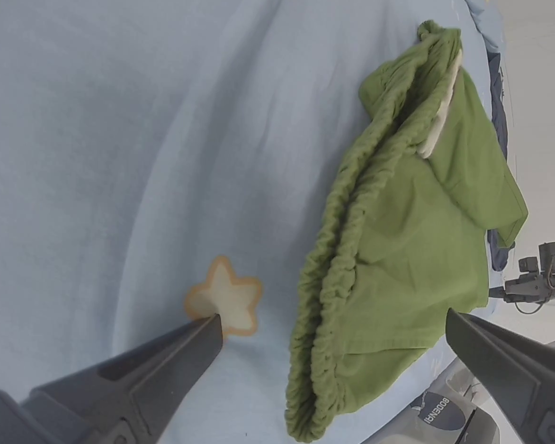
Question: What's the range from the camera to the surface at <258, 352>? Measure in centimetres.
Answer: Its depth is about 10.8 centimetres.

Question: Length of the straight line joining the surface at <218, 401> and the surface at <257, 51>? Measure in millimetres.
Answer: Close to 152 millimetres.

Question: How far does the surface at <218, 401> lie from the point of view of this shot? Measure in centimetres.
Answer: 9.5 centimetres, roughly.

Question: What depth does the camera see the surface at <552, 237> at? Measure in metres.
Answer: About 0.553 metres from the camera.

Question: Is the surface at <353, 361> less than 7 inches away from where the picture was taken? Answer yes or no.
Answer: yes

